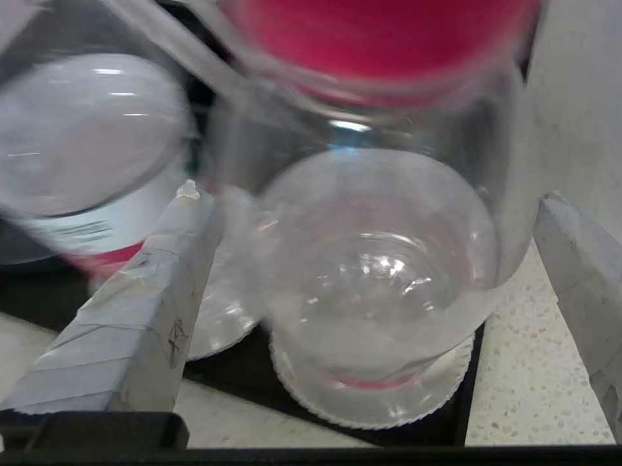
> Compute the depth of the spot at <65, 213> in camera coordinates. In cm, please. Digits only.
13.4
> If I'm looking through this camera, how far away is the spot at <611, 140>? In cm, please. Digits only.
25.4
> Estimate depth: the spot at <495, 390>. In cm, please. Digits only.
19.7
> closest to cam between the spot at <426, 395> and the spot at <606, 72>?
spot at <426, 395>
